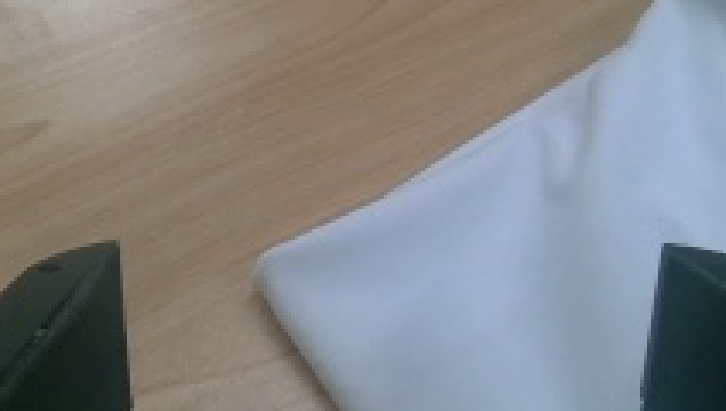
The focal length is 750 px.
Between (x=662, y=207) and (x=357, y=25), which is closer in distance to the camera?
(x=662, y=207)

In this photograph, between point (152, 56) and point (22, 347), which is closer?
point (22, 347)

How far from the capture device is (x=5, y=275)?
134mm

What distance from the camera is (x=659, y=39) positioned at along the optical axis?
18.7 centimetres

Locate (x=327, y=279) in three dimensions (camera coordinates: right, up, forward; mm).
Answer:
(-7, -14, 141)

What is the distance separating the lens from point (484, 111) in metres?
0.170

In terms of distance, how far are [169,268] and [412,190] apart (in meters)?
0.051

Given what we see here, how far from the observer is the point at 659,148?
0.548 feet

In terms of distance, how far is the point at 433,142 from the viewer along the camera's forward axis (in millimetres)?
164

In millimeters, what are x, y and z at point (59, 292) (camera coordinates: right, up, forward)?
(-34, -10, 82)

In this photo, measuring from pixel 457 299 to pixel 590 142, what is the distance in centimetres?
5.0

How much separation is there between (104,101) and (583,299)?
10.8 centimetres

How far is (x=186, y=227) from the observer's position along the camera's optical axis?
0.145 metres

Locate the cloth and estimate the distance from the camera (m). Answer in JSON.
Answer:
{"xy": [693, 179], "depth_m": 0.164}

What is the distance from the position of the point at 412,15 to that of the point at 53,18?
8.6cm

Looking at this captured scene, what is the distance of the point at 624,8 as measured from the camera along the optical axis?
0.195 meters

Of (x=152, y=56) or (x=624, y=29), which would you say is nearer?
(x=152, y=56)

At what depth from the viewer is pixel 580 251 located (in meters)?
0.149
